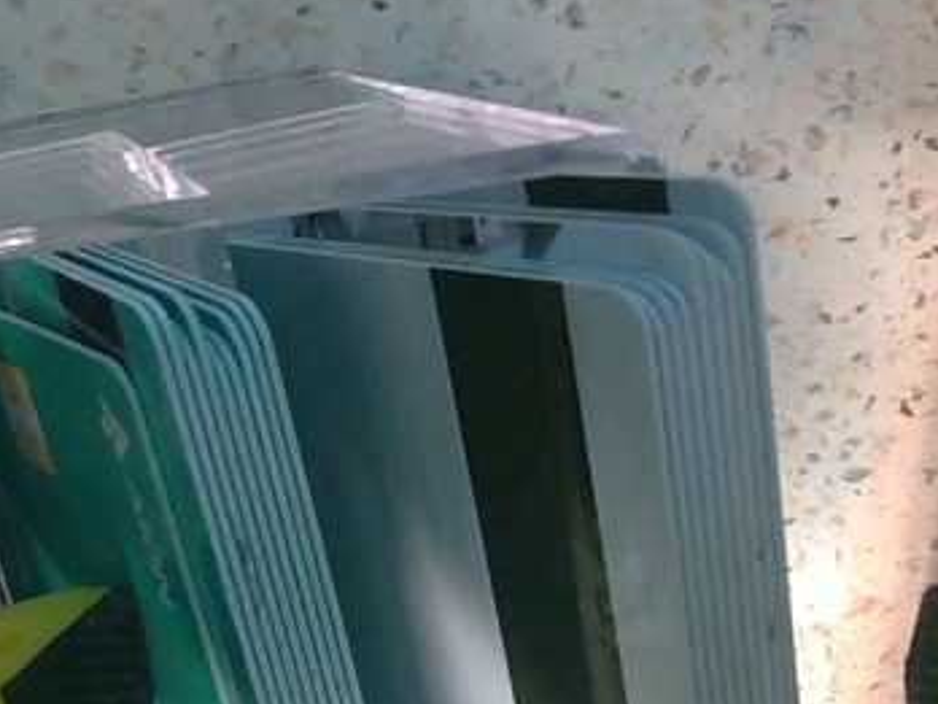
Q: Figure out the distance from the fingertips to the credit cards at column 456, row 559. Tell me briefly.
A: Something like 0.5 in.
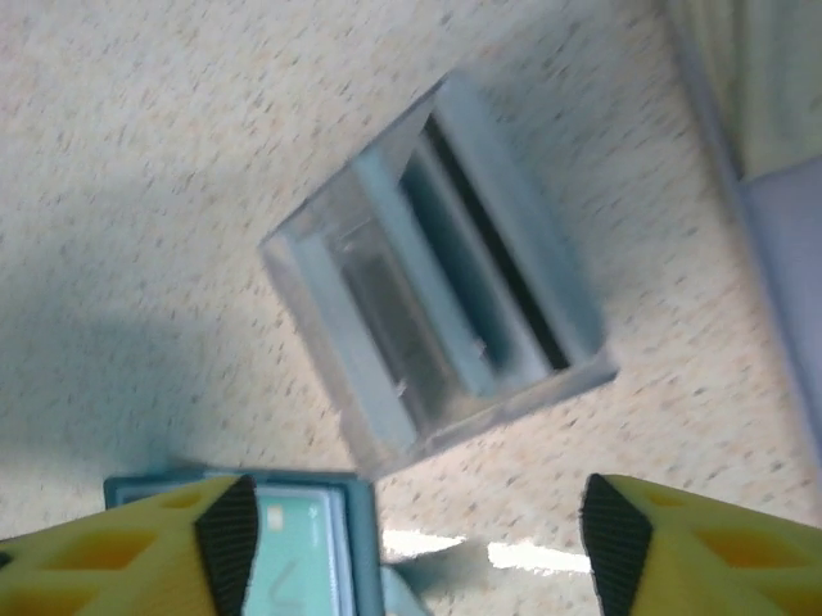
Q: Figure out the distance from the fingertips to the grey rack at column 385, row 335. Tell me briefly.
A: Something like 3.1 in.
